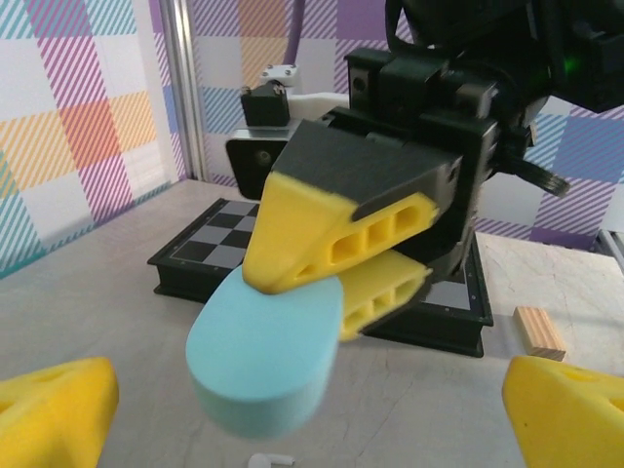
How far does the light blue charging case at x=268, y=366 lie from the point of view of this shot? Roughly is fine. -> 10 centimetres or so.
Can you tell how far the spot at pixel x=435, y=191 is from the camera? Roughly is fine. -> Its depth is about 12 centimetres.
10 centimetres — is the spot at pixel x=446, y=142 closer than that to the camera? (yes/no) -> no
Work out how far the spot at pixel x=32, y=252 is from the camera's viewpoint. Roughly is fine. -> Approximately 53 centimetres.
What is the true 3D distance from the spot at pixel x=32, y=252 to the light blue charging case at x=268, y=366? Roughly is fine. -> My estimate is 56 centimetres.
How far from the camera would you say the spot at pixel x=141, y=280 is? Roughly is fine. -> Around 46 centimetres.
